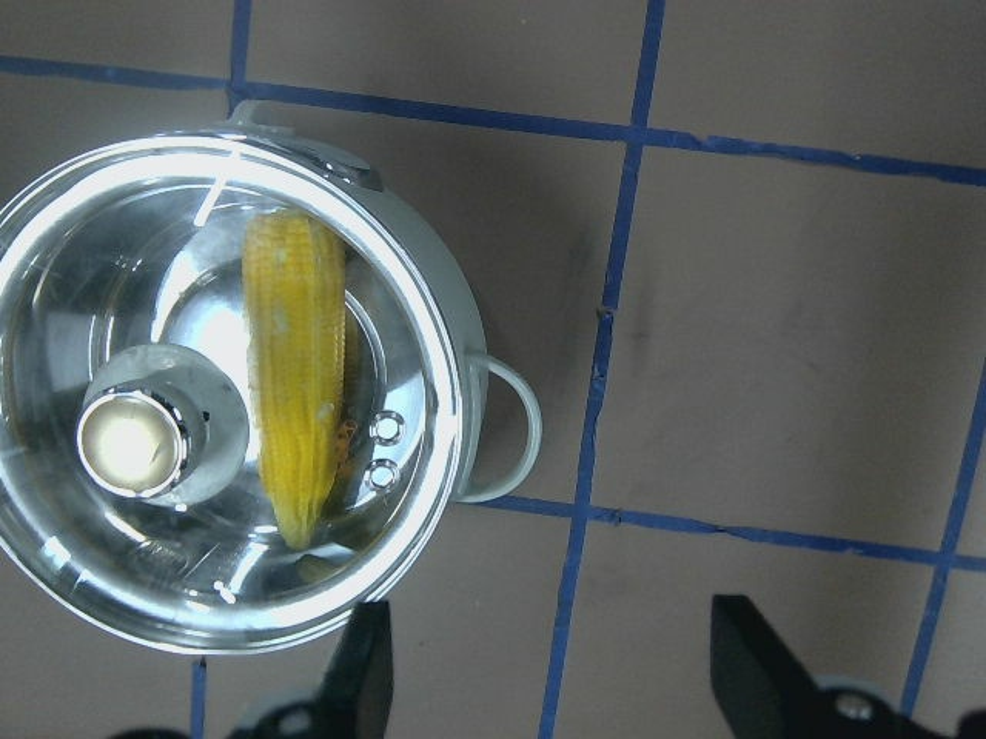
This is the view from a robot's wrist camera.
sideways and vertical correction to aim the gripper at the lid seen at (148, 393)?
Answer:
left by 14.9 cm, up by 3.5 cm
In the approach direction, what's the distance between the fingertips and the lid seen at (148, 393)?
Answer:
12.6 cm
Looking at the wrist camera feed, what's the up/down separation between the corn seen at (293, 254) and the gripper's pointing line?
Answer:
up by 9.2 cm
